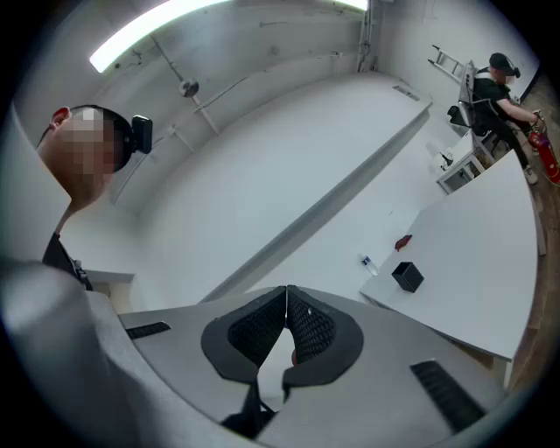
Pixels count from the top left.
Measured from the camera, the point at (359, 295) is 83 cm away.
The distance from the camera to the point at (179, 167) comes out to 129 cm.
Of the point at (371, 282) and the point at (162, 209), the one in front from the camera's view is the point at (371, 282).
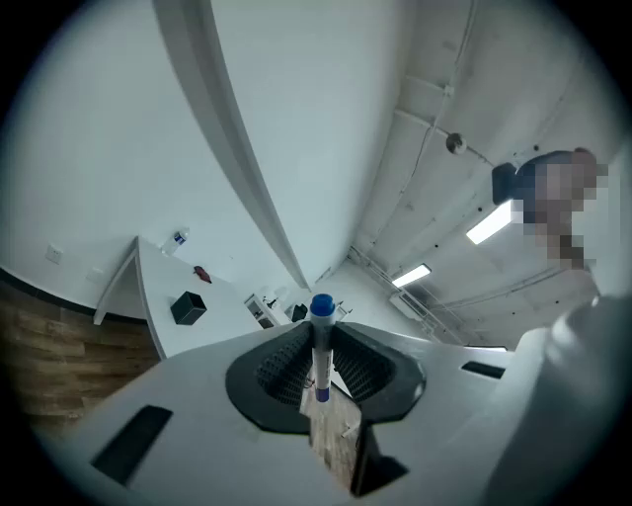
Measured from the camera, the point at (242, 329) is 85 cm away.
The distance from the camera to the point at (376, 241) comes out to 306 cm.
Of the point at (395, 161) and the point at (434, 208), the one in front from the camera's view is the point at (395, 161).
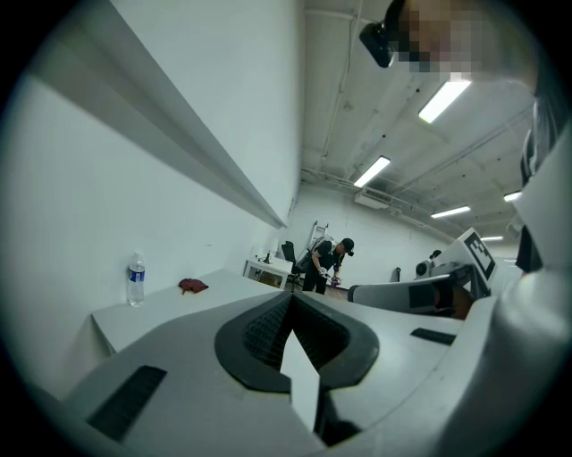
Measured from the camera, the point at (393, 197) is 293 cm away.
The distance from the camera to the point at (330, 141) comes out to 223 cm.
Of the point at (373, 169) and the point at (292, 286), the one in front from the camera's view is the point at (373, 169).
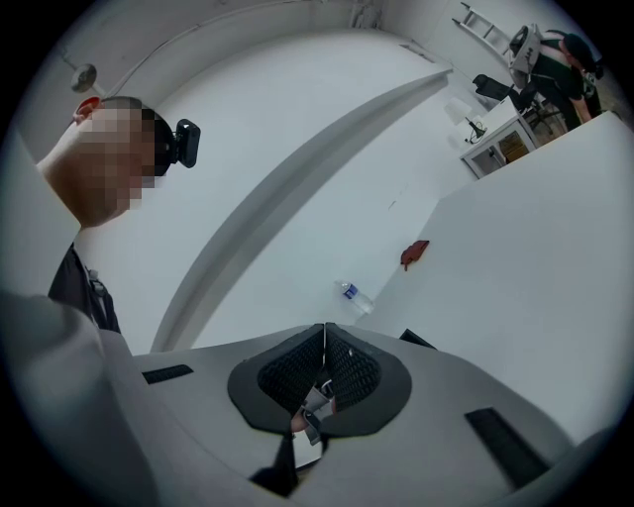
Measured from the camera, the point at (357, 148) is 72 cm away.
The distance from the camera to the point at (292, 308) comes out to 64 cm.
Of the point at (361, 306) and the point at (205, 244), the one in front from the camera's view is the point at (205, 244).
